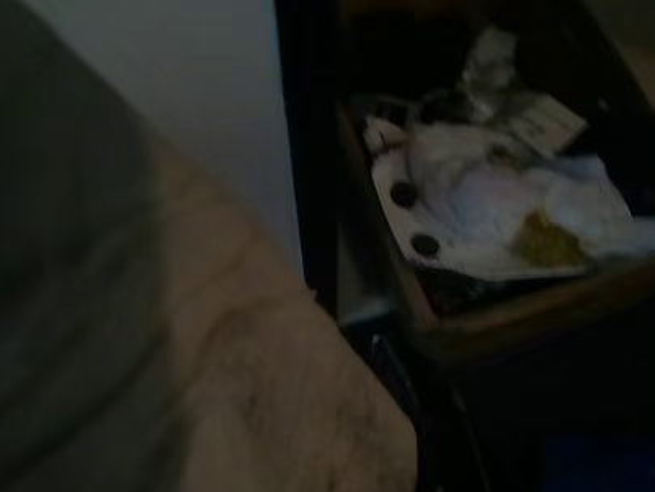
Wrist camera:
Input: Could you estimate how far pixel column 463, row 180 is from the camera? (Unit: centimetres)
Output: The camera is 63.6 centimetres from pixel column 463, row 180.
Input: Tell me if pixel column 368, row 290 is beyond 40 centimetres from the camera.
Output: yes
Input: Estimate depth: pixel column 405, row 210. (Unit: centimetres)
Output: About 67.3 centimetres.
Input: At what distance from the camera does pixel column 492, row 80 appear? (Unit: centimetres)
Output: The camera is 87.5 centimetres from pixel column 492, row 80.
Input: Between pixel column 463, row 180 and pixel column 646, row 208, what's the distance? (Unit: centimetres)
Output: Roughly 21.1 centimetres in a straight line.
